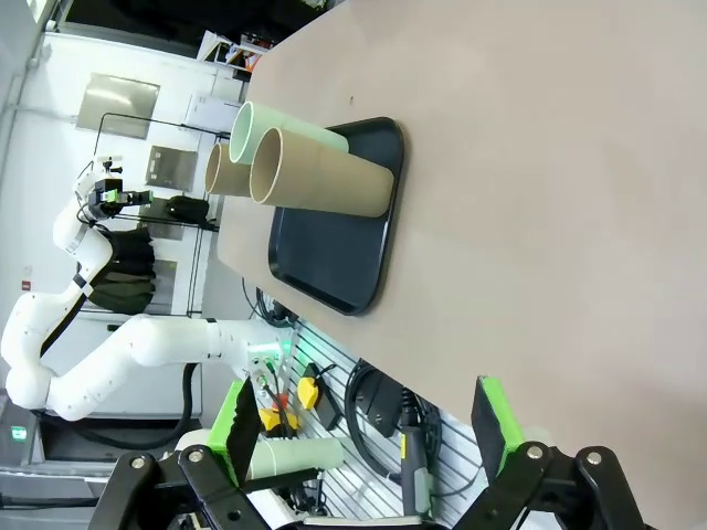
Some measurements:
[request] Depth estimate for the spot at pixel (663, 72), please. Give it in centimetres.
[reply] 22.0 centimetres.
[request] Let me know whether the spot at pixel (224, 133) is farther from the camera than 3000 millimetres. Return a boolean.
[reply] True
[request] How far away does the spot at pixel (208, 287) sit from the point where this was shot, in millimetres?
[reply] 4061 millimetres.
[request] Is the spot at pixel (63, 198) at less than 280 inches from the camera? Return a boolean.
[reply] True
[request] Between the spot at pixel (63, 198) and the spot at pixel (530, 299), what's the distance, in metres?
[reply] 3.933 metres.
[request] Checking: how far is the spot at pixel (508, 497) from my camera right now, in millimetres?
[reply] 71 millimetres.
